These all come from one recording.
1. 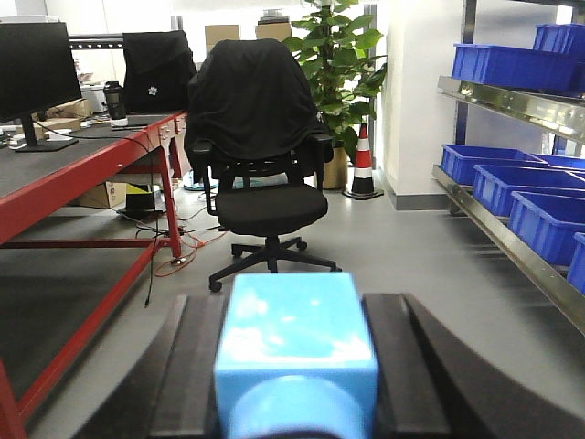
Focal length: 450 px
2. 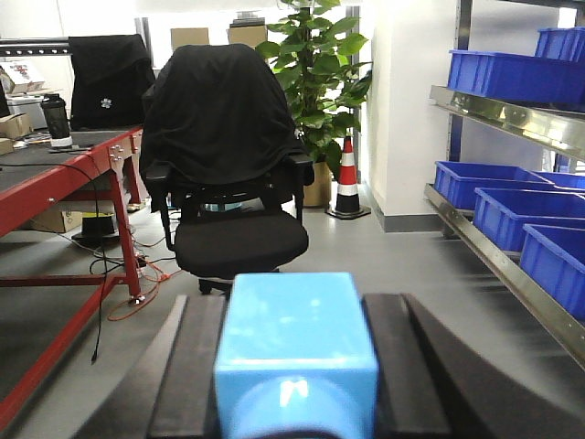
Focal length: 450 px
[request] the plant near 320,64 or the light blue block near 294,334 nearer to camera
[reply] The light blue block.
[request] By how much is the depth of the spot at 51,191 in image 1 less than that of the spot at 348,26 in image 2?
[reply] 1.34 m.
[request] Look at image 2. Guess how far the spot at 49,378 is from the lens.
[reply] ~1.68 m.
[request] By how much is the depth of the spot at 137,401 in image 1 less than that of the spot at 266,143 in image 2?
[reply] 1.81 m.
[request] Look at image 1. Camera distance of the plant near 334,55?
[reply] ~3.02 m.
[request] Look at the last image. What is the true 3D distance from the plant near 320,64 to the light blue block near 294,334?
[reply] ~2.76 m.
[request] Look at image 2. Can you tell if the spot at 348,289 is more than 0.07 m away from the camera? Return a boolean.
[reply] True
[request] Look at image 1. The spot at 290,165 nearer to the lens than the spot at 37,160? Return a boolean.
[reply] False
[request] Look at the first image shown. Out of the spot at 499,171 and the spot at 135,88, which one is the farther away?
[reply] The spot at 135,88.
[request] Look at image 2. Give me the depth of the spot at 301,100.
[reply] ~2.88 m.
